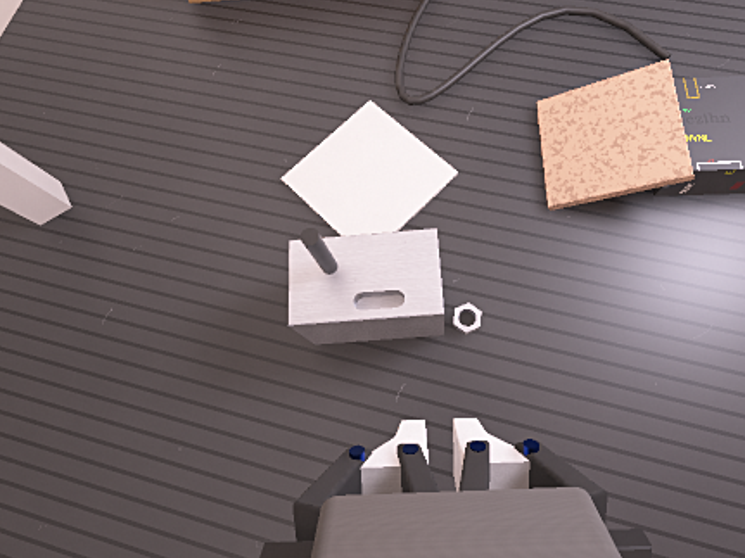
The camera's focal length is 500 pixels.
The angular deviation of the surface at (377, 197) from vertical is 90 deg.
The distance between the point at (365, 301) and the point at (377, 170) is 11.5 centimeters.
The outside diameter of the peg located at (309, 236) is 0.9 centimeters.
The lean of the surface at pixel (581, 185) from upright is 63 deg.
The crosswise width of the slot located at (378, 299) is 0.9 centimeters.
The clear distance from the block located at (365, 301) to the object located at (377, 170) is 0.6 centimeters.
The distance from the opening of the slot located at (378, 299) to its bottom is 1.0 centimeters.
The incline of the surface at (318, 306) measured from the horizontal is 0 deg.
